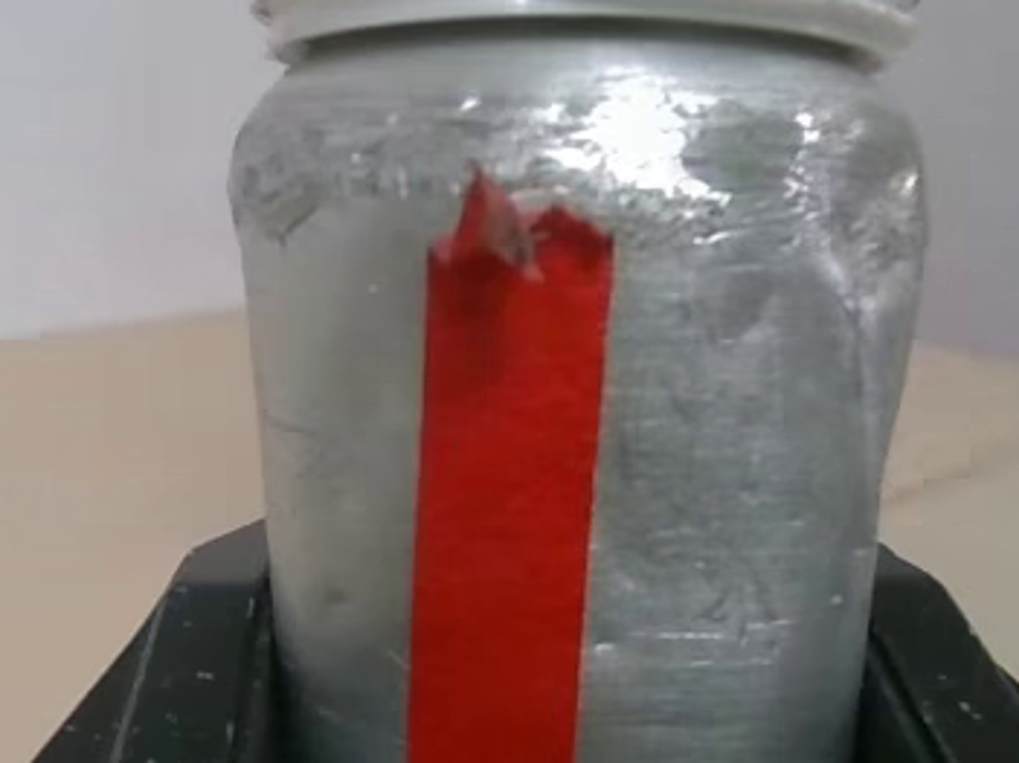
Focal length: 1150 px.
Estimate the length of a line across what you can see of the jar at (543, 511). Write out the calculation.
Actual size ≈ 3.6 cm
Edge pixels: (268, 521), (878, 499)
Size in pixels = √((878 − 268)² + (521 − 499)²) = 610 px
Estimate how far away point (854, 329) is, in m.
0.06
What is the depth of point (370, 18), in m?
0.06
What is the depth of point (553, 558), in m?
0.06
